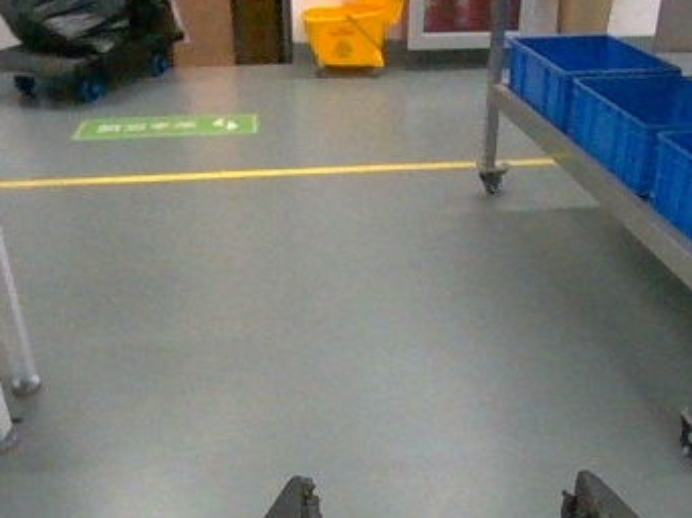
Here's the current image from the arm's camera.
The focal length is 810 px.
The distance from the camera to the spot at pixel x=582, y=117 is 214.2 centimeters.
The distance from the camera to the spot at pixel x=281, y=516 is 8.5 centimeters.
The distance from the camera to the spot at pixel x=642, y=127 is 181.8 centimeters.
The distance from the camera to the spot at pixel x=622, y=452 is 164.5 centimeters.
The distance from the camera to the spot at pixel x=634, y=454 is 163.8 centimeters.
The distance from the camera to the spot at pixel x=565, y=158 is 218.4 centimeters.
